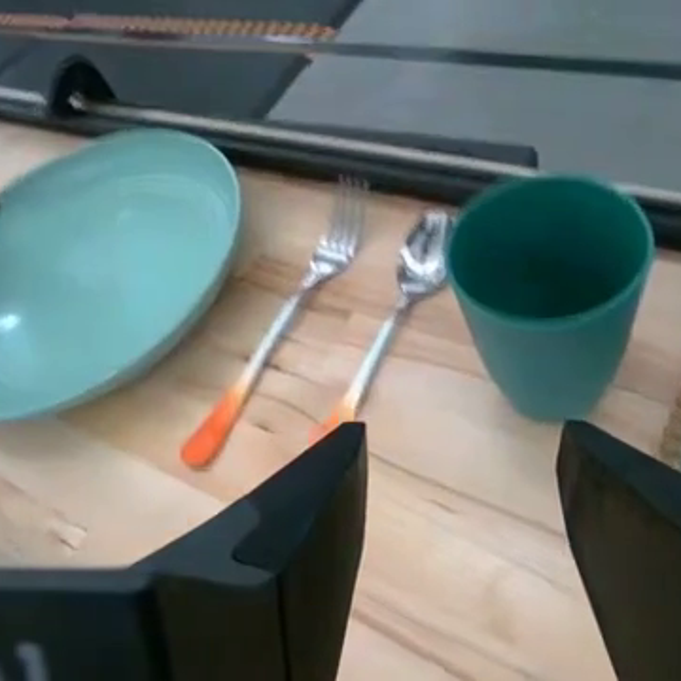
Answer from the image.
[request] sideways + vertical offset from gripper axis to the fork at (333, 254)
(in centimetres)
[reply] Aligning the claw with the fork at (333, 254) in the gripper's frame takes 6.0 centimetres to the left and 3.0 centimetres down.
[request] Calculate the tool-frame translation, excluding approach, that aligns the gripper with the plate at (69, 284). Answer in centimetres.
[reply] It's 26.1 centimetres to the left and 6.0 centimetres down in the gripper's frame.
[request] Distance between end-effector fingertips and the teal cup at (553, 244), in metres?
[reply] roughly 0.183 metres
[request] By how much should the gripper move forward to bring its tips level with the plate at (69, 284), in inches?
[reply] Roughly 13.4 inches.
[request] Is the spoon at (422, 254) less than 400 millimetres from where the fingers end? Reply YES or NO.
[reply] YES
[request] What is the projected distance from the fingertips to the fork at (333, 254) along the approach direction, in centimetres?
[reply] Still 30.1 centimetres.
